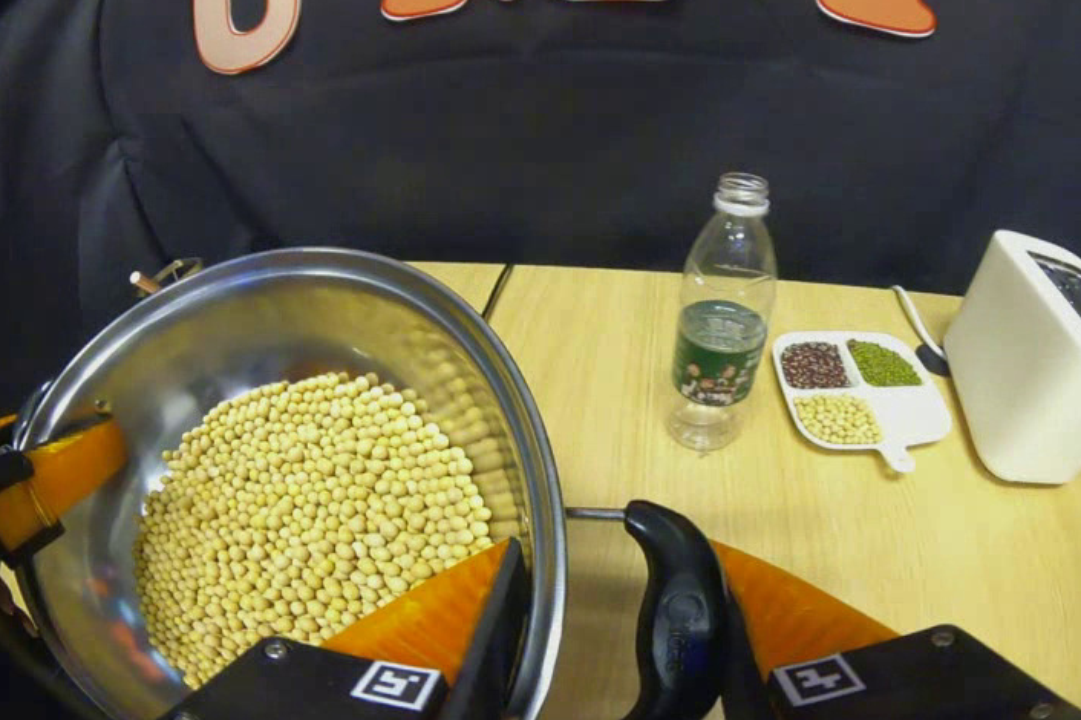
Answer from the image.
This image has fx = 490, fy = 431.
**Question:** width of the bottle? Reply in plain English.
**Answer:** The bottle is approximately 0.053 metres in width.

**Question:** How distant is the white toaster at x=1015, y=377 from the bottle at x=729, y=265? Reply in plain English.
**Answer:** Measured point to point, the bottle at x=729, y=265 and the white toaster at x=1015, y=377 are 0.251 metres apart.

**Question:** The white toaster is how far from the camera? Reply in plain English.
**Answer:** Seen from the camera, the white toaster lies at a depth of 0.265 metres.

